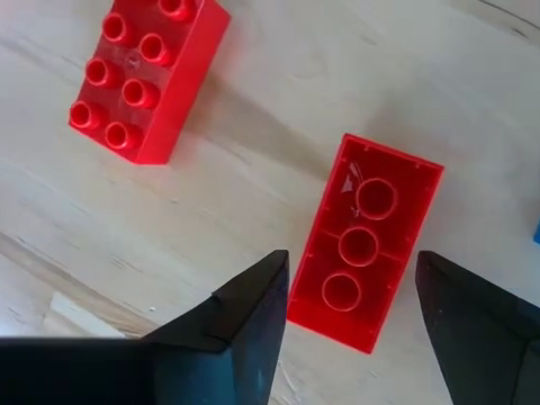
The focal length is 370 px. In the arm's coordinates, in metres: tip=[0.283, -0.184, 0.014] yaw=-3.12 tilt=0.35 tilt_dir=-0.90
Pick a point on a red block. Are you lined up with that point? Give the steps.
Red block: at (384, 180)
Going straight down, the gripper lands at: (359, 269)
Offset right in the picture ≈ 0.008 m
Offset up in the picture ≈ 0.027 m
Picture right, in the arm's axes = (cos(yaw), sin(yaw)) = (cos(-3.12), sin(-3.12)) = (-1.000, -0.022)
Picture up, in the arm's axes = (-sin(yaw), cos(yaw)) = (0.022, -1.000)
Move = offset right · picture right + offset up · picture up = 0.008 · (-1.000, -0.022) + 0.027 · (0.022, -1.000) = (-0.007, -0.027) m
New position = tip + move = (0.283, -0.184) + (-0.007, -0.027) = (0.276, -0.211) m
Distance to move = √((-0.007)² + (-0.027)²) = 0.028 m
Lined up (within 0.02 m)? 0.028 ≥ 0.02, so no
